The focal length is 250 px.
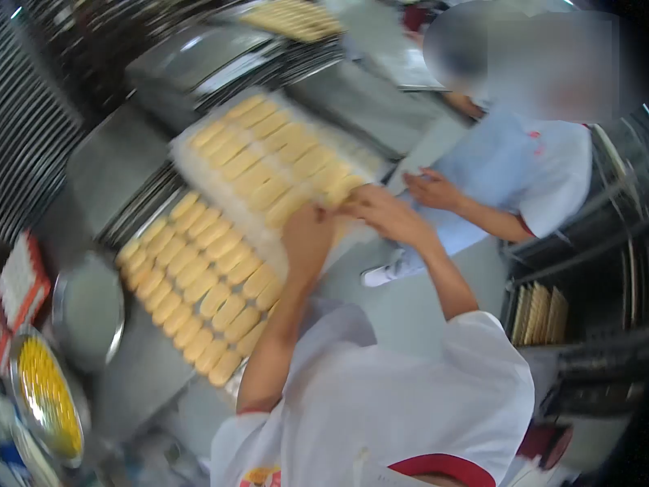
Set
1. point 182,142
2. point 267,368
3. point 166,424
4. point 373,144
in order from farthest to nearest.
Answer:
point 166,424, point 373,144, point 182,142, point 267,368

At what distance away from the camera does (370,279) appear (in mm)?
1351

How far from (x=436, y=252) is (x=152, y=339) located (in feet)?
2.036

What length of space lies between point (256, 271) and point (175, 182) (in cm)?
32.1

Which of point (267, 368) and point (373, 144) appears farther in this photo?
point (373, 144)

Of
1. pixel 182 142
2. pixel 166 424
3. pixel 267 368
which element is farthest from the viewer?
pixel 166 424

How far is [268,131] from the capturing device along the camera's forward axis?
47.6 cm

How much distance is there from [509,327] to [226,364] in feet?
5.400

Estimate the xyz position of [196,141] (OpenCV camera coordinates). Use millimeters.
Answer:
(-283, -231, 471)

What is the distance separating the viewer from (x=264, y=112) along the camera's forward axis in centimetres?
48.7

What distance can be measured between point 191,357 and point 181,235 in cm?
29.7

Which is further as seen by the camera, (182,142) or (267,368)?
(182,142)

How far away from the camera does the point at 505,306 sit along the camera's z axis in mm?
1294

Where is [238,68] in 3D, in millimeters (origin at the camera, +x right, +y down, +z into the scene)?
(-191, -417, 456)

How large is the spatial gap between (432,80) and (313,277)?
2.931ft

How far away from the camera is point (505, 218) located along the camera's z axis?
49.6cm

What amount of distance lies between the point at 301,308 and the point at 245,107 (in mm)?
448

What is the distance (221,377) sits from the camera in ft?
1.479

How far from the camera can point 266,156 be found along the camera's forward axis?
1.487ft

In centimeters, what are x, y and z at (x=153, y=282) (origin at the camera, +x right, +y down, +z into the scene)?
(-40.4, 9.5, 48.6)

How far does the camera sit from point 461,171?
2.082ft

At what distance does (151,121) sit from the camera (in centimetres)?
55.9
